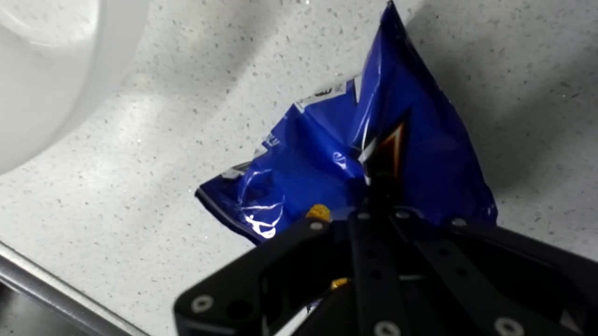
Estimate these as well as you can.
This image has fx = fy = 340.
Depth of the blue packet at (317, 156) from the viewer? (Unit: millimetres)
155 millimetres
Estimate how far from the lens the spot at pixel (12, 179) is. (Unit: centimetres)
24.9 centimetres
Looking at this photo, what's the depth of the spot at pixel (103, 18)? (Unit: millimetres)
188 millimetres
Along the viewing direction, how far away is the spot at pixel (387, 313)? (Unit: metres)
0.073 metres
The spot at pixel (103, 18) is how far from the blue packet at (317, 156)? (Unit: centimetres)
14.3 centimetres
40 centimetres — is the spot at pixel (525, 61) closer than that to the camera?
Yes
